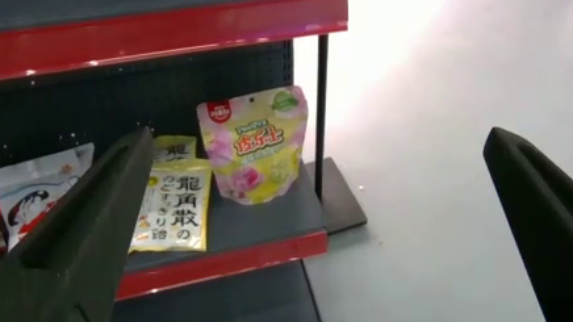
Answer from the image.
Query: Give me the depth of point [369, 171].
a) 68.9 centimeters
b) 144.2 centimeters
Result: b) 144.2 centimeters
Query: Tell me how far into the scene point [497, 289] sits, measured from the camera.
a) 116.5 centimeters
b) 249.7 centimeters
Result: a) 116.5 centimeters
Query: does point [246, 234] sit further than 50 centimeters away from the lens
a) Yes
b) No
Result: a) Yes
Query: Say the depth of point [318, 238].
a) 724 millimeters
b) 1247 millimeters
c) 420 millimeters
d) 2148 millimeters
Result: a) 724 millimeters
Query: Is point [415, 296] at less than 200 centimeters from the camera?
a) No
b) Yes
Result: b) Yes
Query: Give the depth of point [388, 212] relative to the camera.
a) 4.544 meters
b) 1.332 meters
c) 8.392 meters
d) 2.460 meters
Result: b) 1.332 meters
